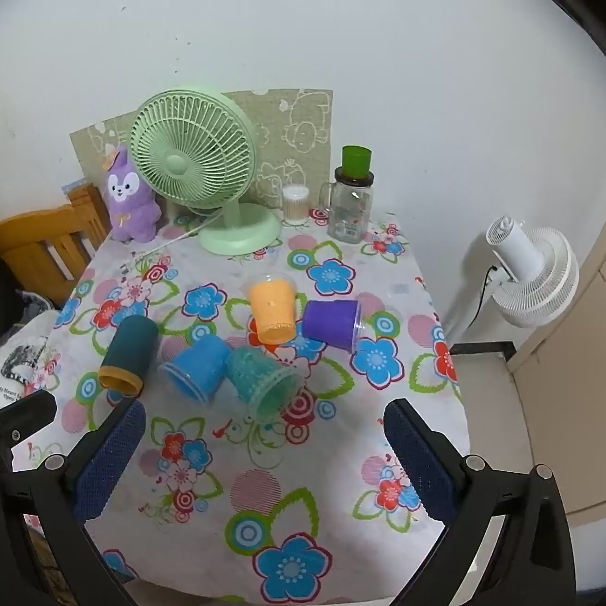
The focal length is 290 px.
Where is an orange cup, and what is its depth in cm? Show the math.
Pixel: (270, 293)
Edge pixels: (252, 315), (294, 303)
Size in the image = √((294 - 252)² + (315 - 303)²) = 44 px
Actual size ≈ 6.0 cm
Depth = focal length · actual size / size in the image = 290 · 6.0 / 44 = 39.5 cm
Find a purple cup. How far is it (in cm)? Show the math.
Pixel: (334, 322)
Edge pixels: (303, 312), (360, 328)
Size in the image = √((360 - 303)² + (328 - 312)²) = 59 px
Actual size ≈ 7.9 cm
Depth = focal length · actual size / size in the image = 290 · 7.9 / 59 = 38.8 cm
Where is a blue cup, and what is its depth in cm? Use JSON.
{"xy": [195, 371], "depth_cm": 32.6}
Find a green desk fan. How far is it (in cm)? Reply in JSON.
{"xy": [192, 146], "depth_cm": 33.3}
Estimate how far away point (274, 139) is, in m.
0.520
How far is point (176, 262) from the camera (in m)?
0.556
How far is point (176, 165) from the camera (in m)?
0.364
